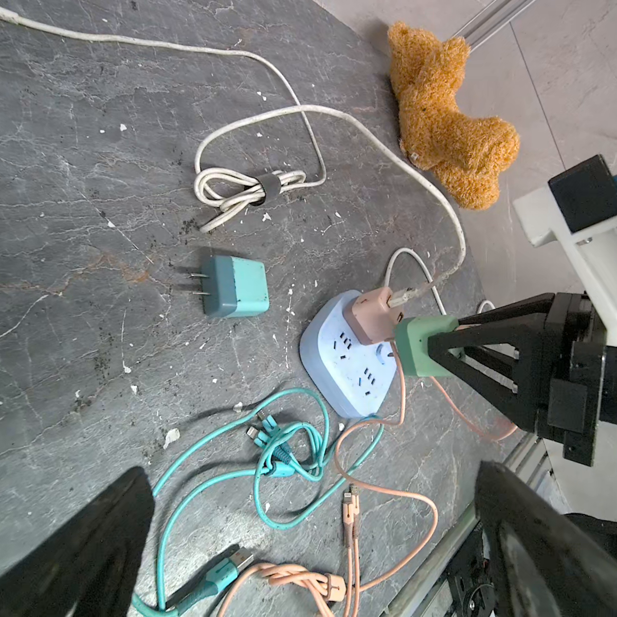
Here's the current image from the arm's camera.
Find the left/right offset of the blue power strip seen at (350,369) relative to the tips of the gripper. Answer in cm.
right: 3.1 centimeters

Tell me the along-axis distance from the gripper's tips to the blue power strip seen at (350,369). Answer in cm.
~19.1 centimeters

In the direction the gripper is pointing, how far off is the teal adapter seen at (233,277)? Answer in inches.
~7.0 inches

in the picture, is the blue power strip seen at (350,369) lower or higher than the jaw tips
higher

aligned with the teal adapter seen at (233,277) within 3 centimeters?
no

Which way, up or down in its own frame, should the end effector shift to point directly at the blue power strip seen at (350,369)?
down

